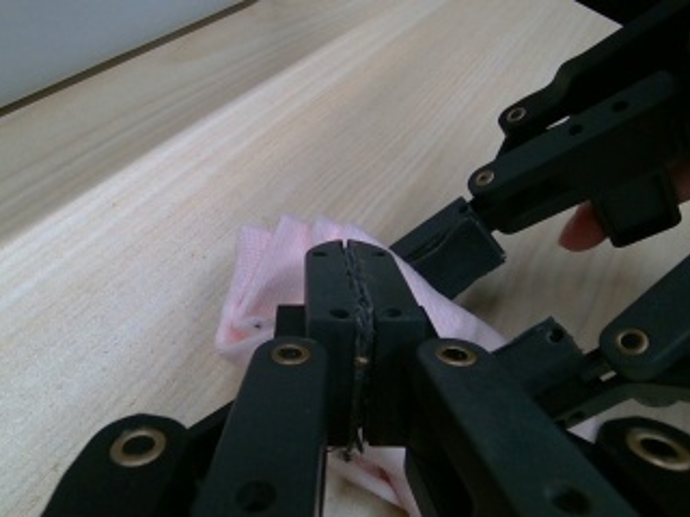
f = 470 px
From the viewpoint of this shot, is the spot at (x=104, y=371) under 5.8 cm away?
no
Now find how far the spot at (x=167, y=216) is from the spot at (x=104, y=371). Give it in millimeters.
Close to 53 mm.
